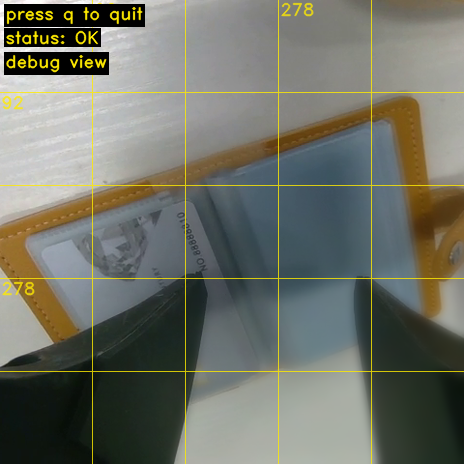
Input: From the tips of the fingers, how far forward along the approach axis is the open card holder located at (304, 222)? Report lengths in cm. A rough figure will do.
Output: 2 cm
